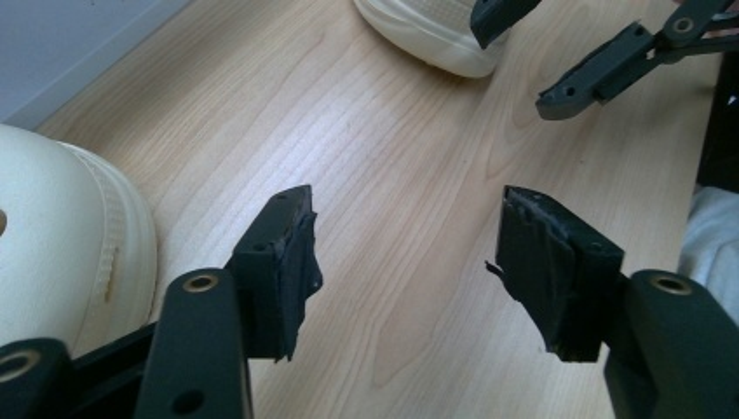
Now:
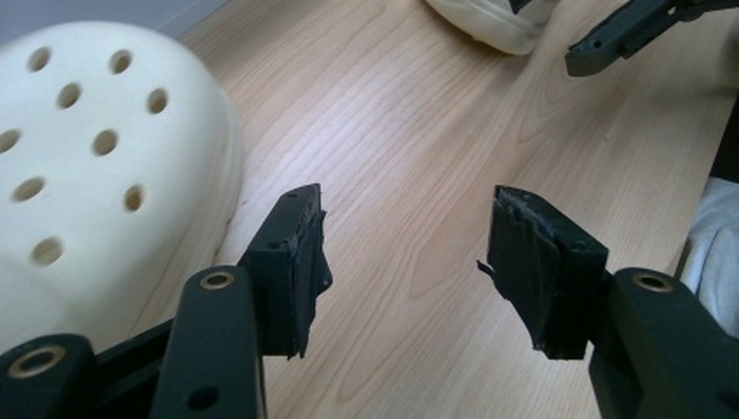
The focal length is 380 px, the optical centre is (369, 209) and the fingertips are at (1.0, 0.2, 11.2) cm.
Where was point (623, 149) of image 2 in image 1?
[601, 171]
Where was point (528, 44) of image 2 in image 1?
[488, 65]
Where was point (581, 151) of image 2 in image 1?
[557, 176]
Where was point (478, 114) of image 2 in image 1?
[439, 148]
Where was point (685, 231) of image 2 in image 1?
[679, 253]
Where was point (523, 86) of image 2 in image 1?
[487, 111]
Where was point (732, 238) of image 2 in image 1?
[734, 257]
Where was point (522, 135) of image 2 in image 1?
[490, 169]
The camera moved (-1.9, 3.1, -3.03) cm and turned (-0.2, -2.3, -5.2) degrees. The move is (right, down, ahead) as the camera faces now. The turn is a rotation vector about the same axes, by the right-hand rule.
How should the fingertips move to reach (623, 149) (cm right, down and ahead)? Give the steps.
Same point in image 1: (601, 171)
Lens distortion: small
With the camera's turn undone = (601, 171) rotated by (0.2, 2.3, 5.2) degrees = (625, 191)
Disparity in y = 191 − 149 = 42 px
Pixels from centre = 191 − 209 = -18 px
Depth = (focal length × move down − pixels from centre × move ahead) ÷ disparity = (380 × 3.1 − (-18) × (-3.03)) ÷ 42 = (1178 − 54.54) ÷ 42 = 1123.46 ÷ 42 = 26.7 cm
Right of the camera = (x − centre x) × depth ÷ focal length = (623 − 369) × 26.7 ÷ 380 = 17.8 cm
Down from the camera = (y − centre y) × depth ÷ focal length = (149 − 209) × 26.7 ÷ 380 = -4.2 cm
Offset = (right, down, depth) − fingertips = (17.8, -4.2, 26.7) − (1.0, 0.2, 11.2) = (16.8, -4.4, 15.5) cm
Between the fingers? no
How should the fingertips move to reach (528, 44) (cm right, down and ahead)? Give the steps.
Same point in image 1: (488, 65)
Lens distortion: small
With the camera's turn undone = (488, 65) rotated by (0.2, 2.3, 5.2) degrees = (518, 74)
Disparity in y = 74 − 44 = 30 px
Pixels from centre = 74 − 209 = -135 px
Depth = (focal length × move down − pixels from centre × move ahead) ÷ disparity = (380 × 3.1 − (-135) × (-3.03)) ÷ 30 = (1178 − 409.05) ÷ 30 = 768.95 ÷ 30 = 25.6 cm
Right of the camera ≈ 10.9 cm
Down from the camera ≈ -11.3 cm
Offset = (right, down, depth) − fingertips = (10.9, -11.3, 25.6) − (1.0, 0.2, 11.2) = (9.9, -11.5, 14.4) cm
Between the fingers? no
